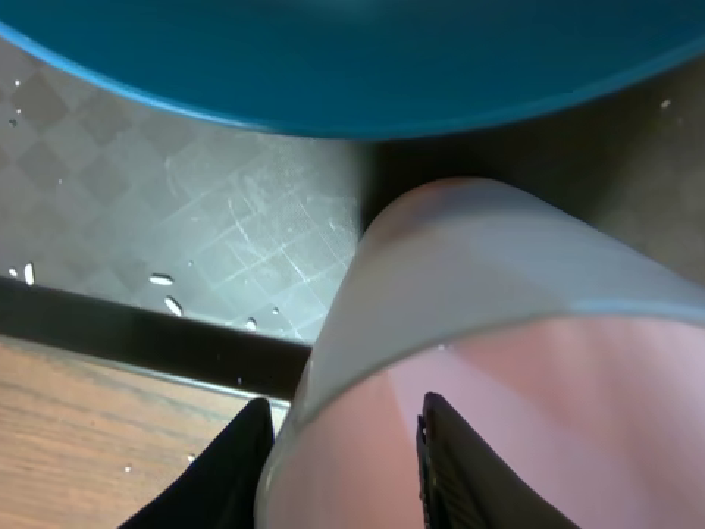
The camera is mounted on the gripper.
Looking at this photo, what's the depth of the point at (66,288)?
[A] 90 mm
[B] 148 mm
[B] 148 mm
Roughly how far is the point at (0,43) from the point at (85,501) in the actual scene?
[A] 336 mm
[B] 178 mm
[B] 178 mm
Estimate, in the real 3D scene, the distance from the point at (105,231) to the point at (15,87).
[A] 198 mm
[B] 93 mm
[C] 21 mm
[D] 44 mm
[D] 44 mm
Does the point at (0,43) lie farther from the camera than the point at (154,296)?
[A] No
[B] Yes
[A] No
